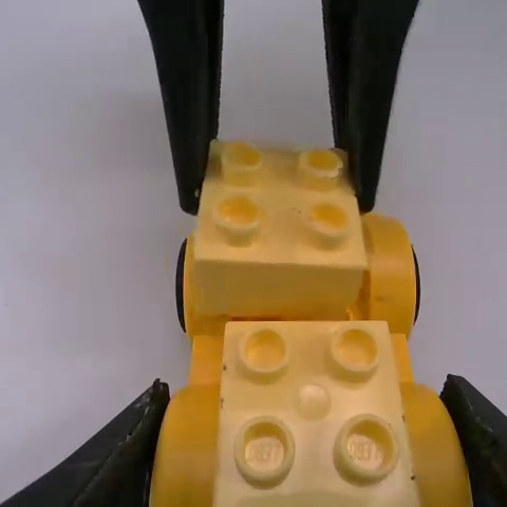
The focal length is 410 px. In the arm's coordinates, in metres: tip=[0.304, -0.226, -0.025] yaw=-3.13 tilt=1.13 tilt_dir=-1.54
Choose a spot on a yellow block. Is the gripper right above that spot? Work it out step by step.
Yellow block: at (276, 285)
Where the gripper would land: (290, 407)
Error right in the image ≈ -0.001 m
Error up in the image ≈ 0.014 m
Image right, in the arm's axes = (cos(yaw), sin(yaw)) = (cos(-3.13), sin(-3.13)) = (-1.000, -0.012)
Image up, in the arm's axes = (-sin(yaw), cos(yaw)) = (0.012, -1.000)
Move = error right × image right + error up × image up = -0.001 × (-1.000, -0.012) + 0.014 × (0.012, -1.000) = (0.001, -0.014) m
Goal = tip + move = (0.304, -0.226) + (0.001, -0.014) = (0.305, -0.240) m
Distance to move = √(0.001² + (-0.014)²) = 0.014 m
Lined up (within 0.02 m)? 0.014 < 0.02, so yes
